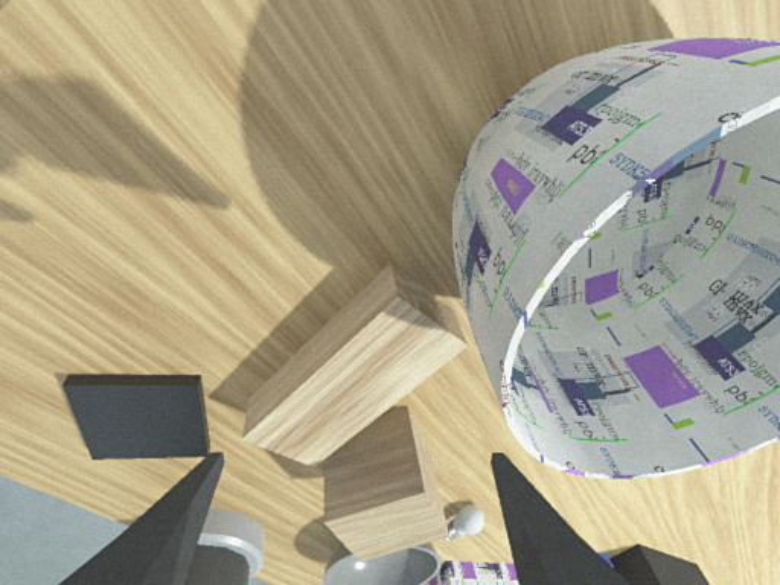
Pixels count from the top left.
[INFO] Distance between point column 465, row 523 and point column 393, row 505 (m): 0.136
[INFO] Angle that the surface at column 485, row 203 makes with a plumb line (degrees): 5
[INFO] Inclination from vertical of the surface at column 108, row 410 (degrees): 90
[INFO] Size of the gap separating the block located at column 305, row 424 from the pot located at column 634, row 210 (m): 0.015
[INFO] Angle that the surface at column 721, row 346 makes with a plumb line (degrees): 4
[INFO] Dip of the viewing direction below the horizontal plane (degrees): 53
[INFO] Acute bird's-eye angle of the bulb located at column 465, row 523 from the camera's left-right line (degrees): 46
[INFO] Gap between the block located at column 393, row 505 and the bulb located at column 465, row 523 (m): 0.076
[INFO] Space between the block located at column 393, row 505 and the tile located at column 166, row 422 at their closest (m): 0.065
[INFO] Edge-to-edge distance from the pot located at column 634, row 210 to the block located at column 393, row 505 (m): 0.083
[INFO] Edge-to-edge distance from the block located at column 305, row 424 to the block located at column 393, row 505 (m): 0.007
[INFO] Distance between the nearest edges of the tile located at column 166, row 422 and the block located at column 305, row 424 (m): 0.023
